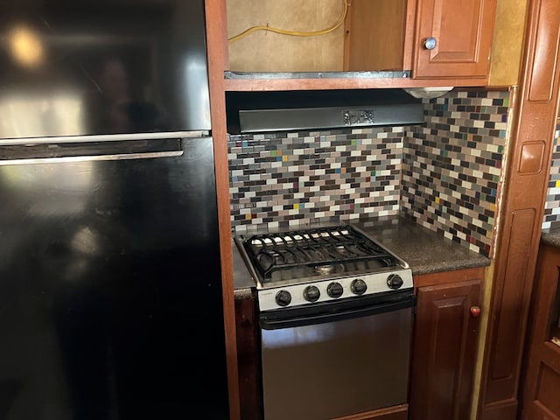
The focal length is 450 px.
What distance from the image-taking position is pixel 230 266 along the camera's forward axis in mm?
1454

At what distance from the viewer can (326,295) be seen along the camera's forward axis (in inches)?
60.5

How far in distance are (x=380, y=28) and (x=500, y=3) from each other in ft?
1.36

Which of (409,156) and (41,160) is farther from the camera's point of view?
(409,156)

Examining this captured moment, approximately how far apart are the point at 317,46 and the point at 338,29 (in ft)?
0.39

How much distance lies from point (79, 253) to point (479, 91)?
4.91 feet

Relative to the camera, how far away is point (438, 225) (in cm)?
198

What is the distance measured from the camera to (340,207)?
213cm

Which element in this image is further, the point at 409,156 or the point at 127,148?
the point at 409,156

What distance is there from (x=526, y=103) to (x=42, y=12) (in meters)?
1.51

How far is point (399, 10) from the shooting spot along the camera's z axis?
62.1 inches

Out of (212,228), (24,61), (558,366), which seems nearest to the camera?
(24,61)

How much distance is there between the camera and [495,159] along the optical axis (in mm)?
1662

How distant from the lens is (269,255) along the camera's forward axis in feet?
5.56

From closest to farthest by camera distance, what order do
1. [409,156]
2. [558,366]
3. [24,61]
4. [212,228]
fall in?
[24,61] < [212,228] < [558,366] < [409,156]

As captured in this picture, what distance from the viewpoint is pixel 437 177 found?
196 cm

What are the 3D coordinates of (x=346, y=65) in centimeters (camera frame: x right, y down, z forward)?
(29, -63, 198)

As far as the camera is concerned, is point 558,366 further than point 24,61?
Yes

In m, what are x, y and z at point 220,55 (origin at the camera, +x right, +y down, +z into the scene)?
(-0.17, -0.44, 1.31)

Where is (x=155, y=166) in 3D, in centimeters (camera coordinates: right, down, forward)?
(-35, -12, 128)

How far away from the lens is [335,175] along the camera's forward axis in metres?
2.08

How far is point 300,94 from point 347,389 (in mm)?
1094

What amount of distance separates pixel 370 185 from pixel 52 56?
1.44 m
